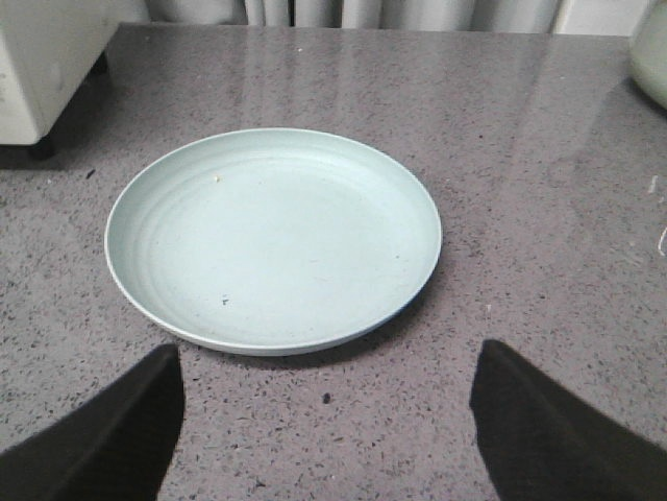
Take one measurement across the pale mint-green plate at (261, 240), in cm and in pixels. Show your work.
Physical size ≈ 19.6 cm
Edge pixels: (105, 242), (440, 242)
Size in pixels = 440 - 105 = 335 px
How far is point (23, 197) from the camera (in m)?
0.361
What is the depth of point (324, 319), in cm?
29.0
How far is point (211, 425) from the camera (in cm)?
24.4
